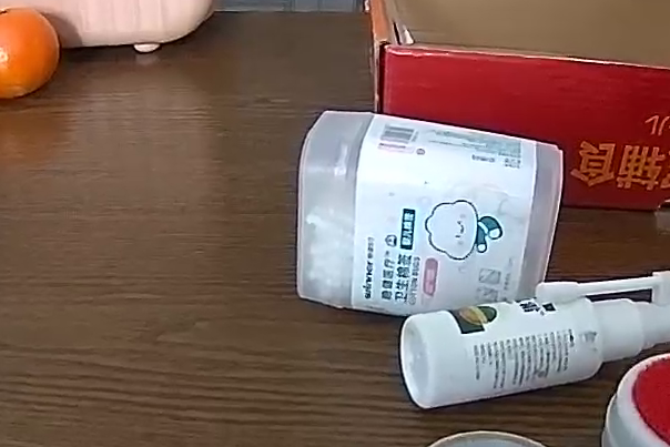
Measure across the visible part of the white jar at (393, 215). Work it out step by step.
True span ≈ 8.3 cm
Endpoints: (298, 201), (553, 239)
Apparent span = √((553 − 298)² + (239 − 201)²) = 258 px
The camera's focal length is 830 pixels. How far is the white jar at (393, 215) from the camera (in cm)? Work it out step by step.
Distance from the camera = focal length × true span ÷ apparent span = 830 × 8.3 ÷ 258 = 26.7 cm
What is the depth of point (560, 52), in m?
0.536
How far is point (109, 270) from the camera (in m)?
0.320
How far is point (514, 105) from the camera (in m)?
0.333
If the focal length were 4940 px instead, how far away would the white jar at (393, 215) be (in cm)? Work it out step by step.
Distance from the camera = focal length × true span ÷ apparent span = 4940 × 8.3 ÷ 258 = 158.9 cm
